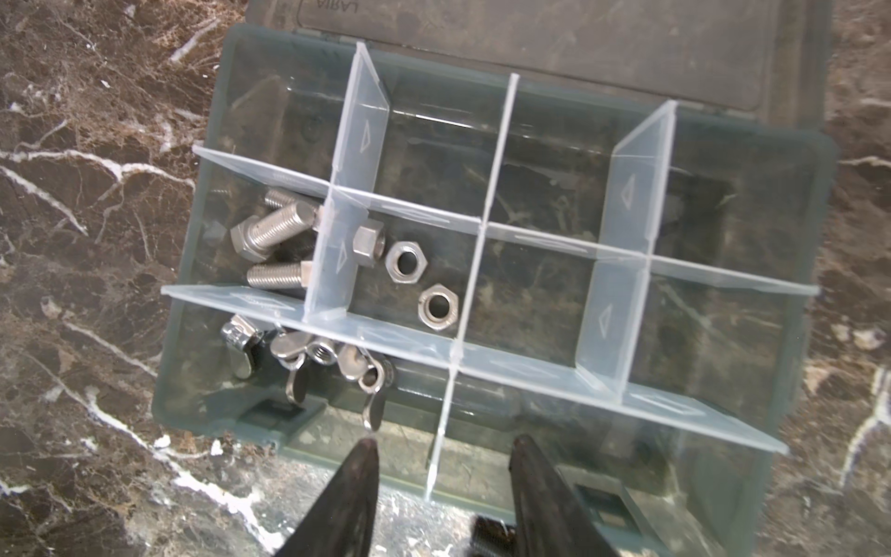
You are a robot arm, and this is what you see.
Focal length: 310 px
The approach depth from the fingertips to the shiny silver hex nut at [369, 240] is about 0.104 m.
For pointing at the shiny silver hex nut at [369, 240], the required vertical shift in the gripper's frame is up.
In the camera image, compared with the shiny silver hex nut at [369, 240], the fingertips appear lower.
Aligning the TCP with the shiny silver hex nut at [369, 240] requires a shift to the left.
